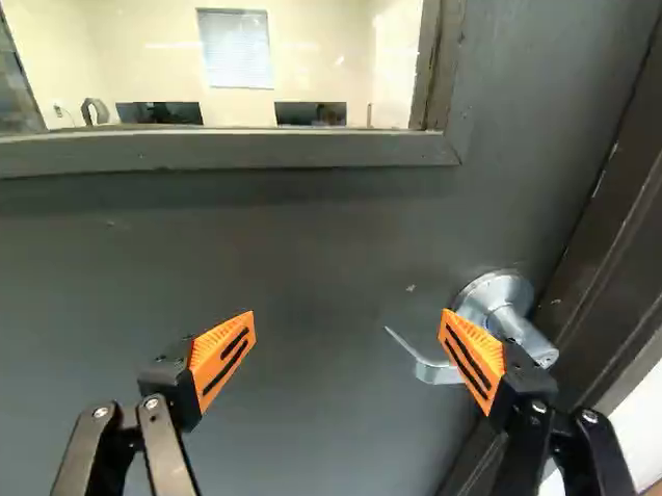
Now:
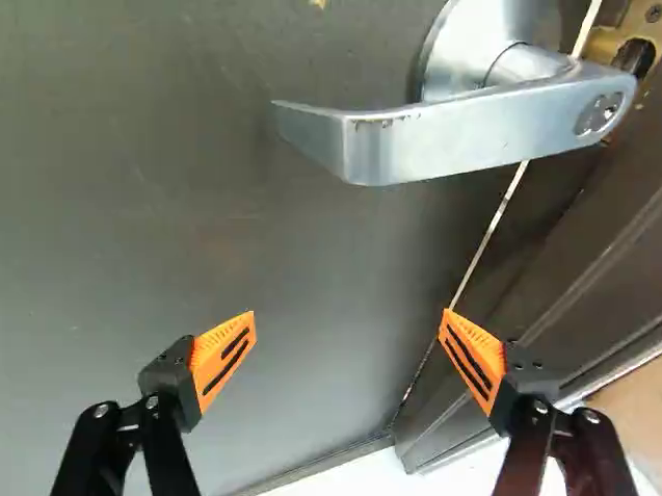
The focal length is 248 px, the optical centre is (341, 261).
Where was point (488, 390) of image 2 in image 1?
on the gripper
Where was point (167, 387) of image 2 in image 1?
on the gripper
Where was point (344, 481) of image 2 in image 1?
out of view
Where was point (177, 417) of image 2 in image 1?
on the gripper
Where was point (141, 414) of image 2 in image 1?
on the gripper
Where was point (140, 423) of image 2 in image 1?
on the gripper
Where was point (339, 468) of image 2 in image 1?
out of view
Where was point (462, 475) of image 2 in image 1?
out of view
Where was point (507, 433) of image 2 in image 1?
on the gripper
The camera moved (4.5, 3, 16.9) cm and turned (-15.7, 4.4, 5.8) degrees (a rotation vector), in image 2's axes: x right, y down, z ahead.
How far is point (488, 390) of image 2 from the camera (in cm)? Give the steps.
Same point in image 1: it moves with the camera, so can't triangulate
Depth ≈ 12.2 cm
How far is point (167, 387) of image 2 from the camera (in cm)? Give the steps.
Same point in image 1: it moves with the camera, so can't triangulate
Depth ≈ 10.8 cm
